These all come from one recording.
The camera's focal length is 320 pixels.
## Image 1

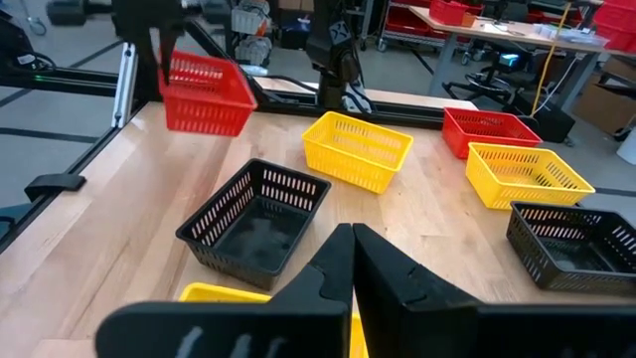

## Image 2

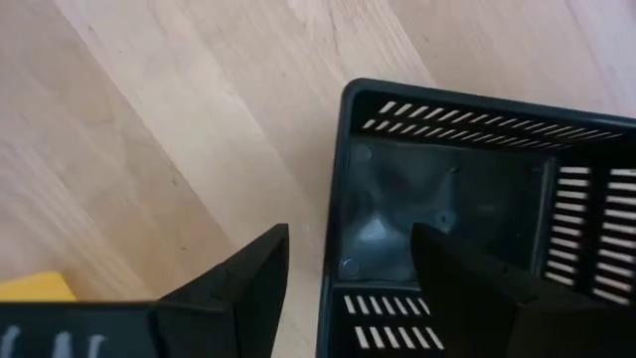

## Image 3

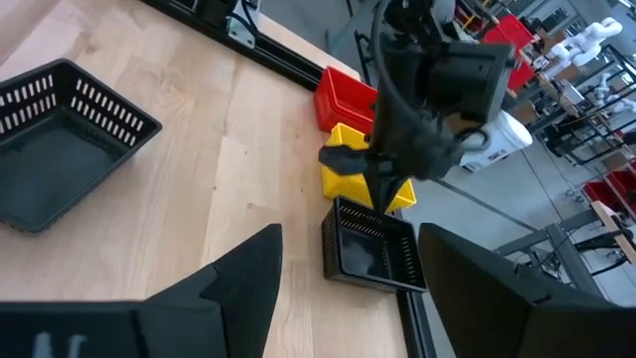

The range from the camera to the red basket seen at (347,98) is 2 ft.
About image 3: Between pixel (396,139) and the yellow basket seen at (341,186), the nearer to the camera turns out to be pixel (396,139).
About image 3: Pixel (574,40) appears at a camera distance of 9 ft.
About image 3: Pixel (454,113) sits 1 ft from the camera.
